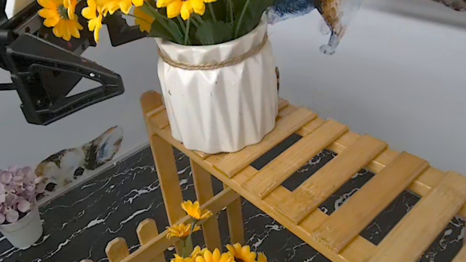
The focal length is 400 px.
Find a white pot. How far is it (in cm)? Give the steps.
Location: (218, 101)
Endpoints: (164, 100), (277, 79)
Size in the image = √((277 - 164)² + (100 - 79)²) = 115 px
True size ≈ 8.7 cm
Distance from the camera = focal length · true size / size in the image = 400 · 8.7 / 115 = 30.3 cm
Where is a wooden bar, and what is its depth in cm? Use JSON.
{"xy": [395, 178], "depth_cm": 26.1}
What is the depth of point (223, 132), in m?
0.301
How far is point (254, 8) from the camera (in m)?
0.276
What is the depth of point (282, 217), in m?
0.259
